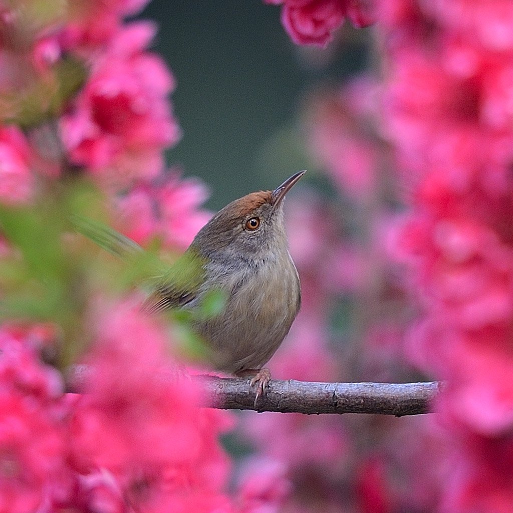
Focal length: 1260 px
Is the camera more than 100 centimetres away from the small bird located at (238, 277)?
Nope
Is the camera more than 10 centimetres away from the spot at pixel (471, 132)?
Yep
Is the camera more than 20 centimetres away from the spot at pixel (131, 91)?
Yep
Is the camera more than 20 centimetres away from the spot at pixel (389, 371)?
Yep
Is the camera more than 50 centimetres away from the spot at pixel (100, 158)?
Nope
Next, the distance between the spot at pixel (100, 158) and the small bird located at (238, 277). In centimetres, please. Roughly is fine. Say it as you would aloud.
Eleven centimetres
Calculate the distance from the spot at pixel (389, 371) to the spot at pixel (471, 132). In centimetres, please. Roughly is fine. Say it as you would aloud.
Fifteen centimetres
